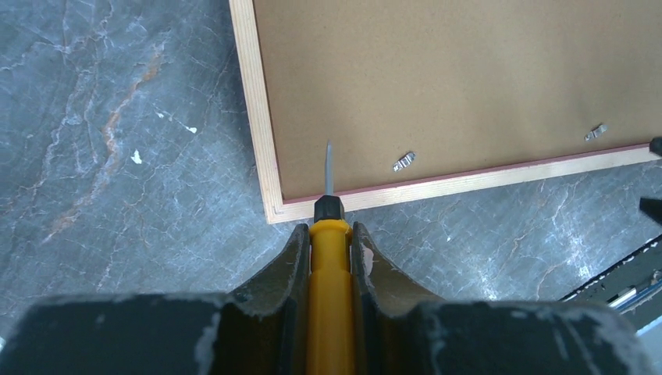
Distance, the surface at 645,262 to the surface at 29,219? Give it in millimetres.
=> About 633 millimetres
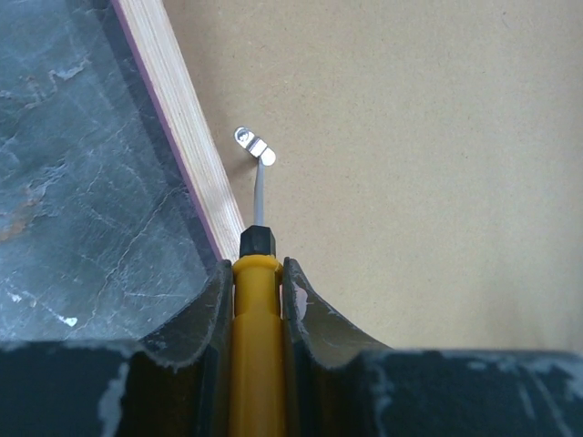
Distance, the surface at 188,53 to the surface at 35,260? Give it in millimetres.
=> About 109 millimetres
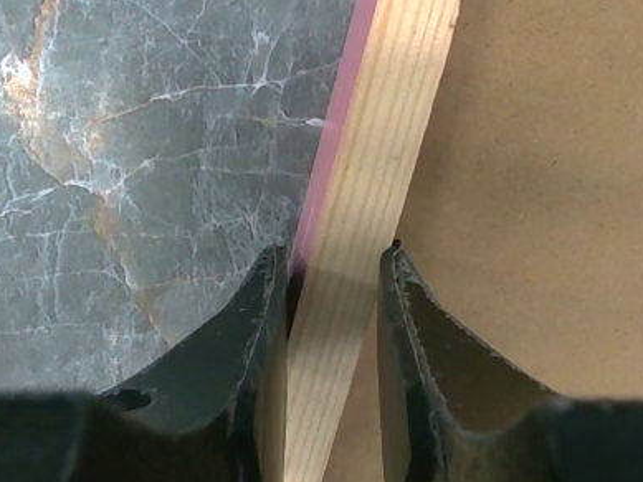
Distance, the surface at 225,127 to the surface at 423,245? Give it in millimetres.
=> About 49 millimetres
